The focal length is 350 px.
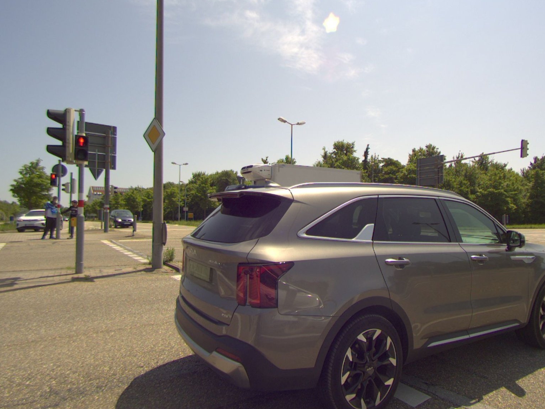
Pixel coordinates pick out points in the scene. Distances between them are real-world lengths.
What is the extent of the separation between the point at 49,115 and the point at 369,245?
8.04 meters

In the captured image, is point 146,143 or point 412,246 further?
point 146,143

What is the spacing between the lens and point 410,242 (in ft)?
9.10

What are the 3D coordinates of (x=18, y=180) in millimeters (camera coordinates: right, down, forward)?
(-24359, -2168, 34873)

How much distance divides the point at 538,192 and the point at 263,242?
64663mm

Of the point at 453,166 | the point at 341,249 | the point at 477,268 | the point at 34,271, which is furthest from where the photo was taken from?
the point at 453,166

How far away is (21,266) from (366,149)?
56610 mm

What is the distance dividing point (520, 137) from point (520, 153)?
1054 millimetres

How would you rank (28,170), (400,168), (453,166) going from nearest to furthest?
(28,170) < (400,168) < (453,166)

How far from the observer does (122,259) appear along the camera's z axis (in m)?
9.72

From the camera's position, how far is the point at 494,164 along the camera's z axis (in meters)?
52.7

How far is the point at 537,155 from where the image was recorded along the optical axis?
2511 inches

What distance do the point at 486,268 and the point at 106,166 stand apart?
77.1 feet

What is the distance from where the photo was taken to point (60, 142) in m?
7.77

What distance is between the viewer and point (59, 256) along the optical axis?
408 inches

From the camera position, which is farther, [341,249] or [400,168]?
[400,168]

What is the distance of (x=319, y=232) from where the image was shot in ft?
8.07

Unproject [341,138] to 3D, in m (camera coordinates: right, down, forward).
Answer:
(12.13, -10.98, 60.75)

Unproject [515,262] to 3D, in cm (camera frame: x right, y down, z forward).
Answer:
(245, 57, 344)

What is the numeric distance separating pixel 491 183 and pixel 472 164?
13.4 ft

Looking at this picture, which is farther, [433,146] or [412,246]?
[433,146]

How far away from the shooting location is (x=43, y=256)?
33.5 ft

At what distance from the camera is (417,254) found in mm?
2784
